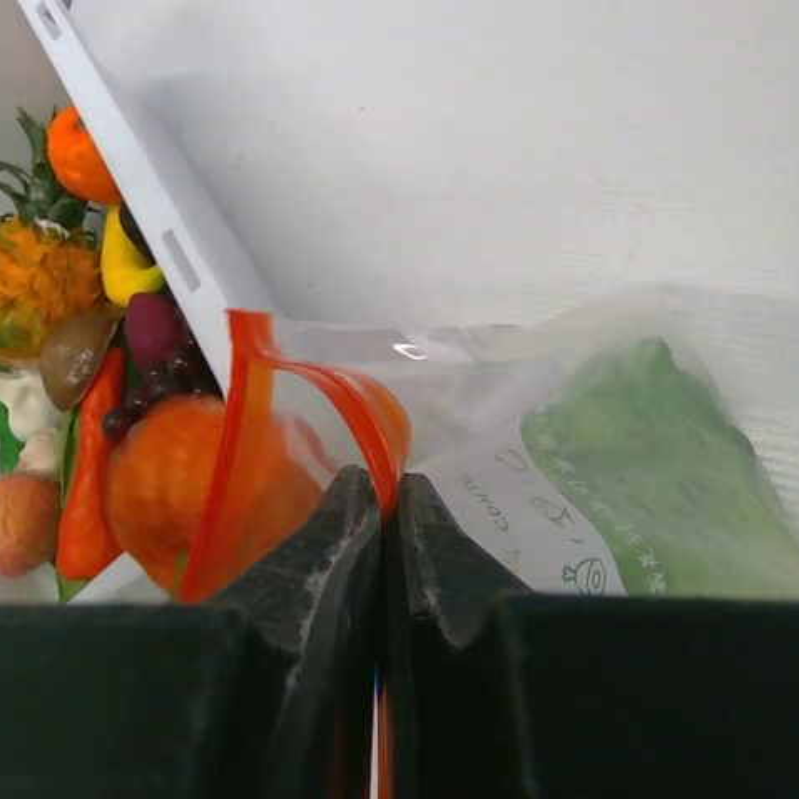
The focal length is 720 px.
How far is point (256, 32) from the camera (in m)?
0.540
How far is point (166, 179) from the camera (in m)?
0.352
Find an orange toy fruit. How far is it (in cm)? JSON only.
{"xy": [79, 166], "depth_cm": 47.5}
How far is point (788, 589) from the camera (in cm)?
31.3
